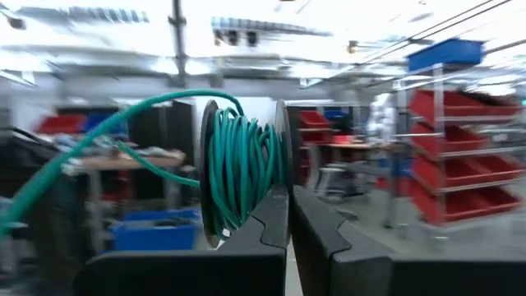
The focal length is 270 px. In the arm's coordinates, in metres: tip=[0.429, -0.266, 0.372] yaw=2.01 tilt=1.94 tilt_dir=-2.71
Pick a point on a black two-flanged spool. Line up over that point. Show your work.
Black two-flanged spool: pixel (205, 163)
Spot straight below the gripper: (289, 195)
Gap right in the picture ≈ -0.036 m
Gap up in the picture ≈ 0.007 m
Picture right, in the arm's axes = (cos(yaw), sin(yaw)) = (cos(2.01), sin(2.01)) = (-0.425, 0.905)
Picture up, in the arm's axes = (-sin(yaw), cos(yaw)) = (-0.905, -0.425)
Move = gap right * picture right + gap up * picture up = -0.036 * (-0.425, 0.905) + 0.007 * (-0.905, -0.425) = (0.009, -0.036) m
New position = tip + move = (0.429, -0.266) + (0.009, -0.036) = (0.438, -0.302) m
Distance to move = sqrt(0.009^2 + (-0.036)^2) = 0.037 m
Lined up before moving (within 0.02 m)? 0.037 >= 0.02, so no
